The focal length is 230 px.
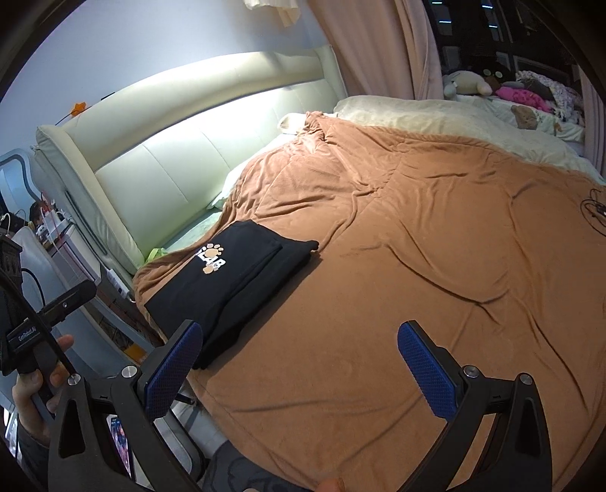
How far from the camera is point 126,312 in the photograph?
700mm

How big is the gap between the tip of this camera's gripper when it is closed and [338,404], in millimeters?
163

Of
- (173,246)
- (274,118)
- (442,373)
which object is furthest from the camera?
(274,118)

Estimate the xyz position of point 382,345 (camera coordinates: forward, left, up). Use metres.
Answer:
(0.263, -0.103, -0.113)

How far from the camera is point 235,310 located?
0.37 m

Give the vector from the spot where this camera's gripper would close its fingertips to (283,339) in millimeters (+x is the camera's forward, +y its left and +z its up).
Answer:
(179, 23, -80)

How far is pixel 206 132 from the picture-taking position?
959 millimetres

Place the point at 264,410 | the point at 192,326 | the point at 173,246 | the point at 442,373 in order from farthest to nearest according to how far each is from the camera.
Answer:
the point at 173,246 > the point at 264,410 > the point at 192,326 > the point at 442,373

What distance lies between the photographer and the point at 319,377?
252 millimetres

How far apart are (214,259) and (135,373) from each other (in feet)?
1.55

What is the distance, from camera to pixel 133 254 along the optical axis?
0.74 meters

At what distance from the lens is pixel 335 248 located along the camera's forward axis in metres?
0.45

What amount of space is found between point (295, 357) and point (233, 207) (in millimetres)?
617

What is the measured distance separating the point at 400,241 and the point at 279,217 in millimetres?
315

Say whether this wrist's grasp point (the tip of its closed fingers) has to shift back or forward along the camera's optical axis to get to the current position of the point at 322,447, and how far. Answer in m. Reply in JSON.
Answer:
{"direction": "forward", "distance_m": 0.053}

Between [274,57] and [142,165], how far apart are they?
96.7cm

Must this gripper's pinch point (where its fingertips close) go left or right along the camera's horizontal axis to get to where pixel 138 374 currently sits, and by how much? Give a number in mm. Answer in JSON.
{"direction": "left", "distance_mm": 58}

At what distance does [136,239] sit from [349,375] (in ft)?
3.13

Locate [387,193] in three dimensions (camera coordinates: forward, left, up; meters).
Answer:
(0.557, -0.225, 0.155)

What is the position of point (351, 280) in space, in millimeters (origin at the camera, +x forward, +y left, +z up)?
(367, -83, -41)

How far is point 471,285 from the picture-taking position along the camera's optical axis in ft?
0.93

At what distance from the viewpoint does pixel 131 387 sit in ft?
0.18

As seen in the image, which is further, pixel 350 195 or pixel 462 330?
pixel 350 195

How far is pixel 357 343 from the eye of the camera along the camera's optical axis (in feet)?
0.91

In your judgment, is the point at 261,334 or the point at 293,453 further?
the point at 261,334

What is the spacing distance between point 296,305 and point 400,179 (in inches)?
18.61
